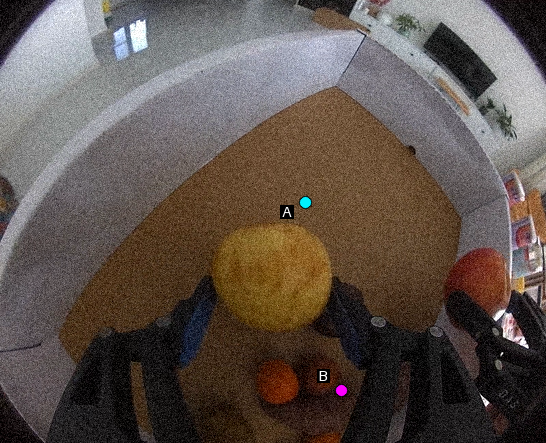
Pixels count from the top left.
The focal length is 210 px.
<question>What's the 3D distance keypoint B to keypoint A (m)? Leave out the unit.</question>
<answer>0.166</answer>
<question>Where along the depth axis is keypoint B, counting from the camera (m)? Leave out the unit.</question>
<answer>0.130</answer>
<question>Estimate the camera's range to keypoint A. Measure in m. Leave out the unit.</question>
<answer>0.171</answer>
